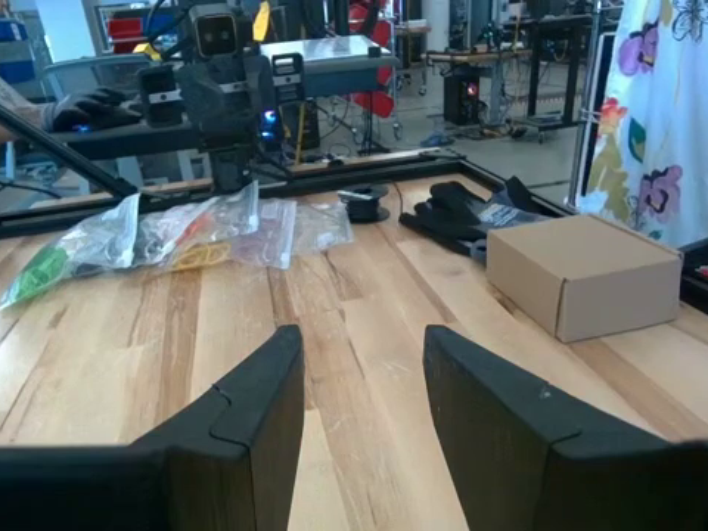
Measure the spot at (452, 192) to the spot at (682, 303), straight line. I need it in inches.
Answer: roughly 11 inches
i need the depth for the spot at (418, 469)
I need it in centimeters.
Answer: roughly 27 centimeters
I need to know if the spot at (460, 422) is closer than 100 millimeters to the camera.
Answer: yes
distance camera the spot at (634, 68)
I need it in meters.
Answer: roughly 1.44 meters
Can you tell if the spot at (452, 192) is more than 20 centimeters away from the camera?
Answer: yes
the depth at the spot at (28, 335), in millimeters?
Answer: roughly 419 millimeters
